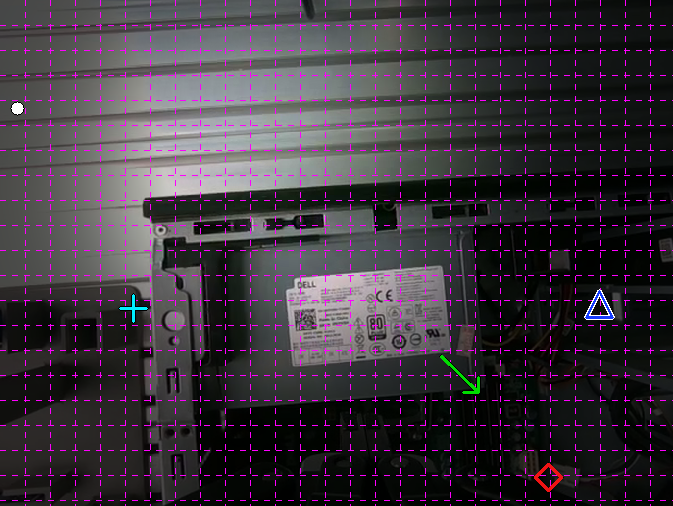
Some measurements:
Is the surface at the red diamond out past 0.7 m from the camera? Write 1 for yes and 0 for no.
0
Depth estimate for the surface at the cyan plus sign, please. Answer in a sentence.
The surface at the cyan plus sign sits about 0.364 m away.
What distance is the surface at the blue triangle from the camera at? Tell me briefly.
0.369 m from the camera.
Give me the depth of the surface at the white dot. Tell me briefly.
Maybe 0.377 m.
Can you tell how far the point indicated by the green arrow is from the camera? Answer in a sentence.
I'd estimate 0.349 m.
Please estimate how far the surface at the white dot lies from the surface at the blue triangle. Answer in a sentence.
It comes to 0.518 m.
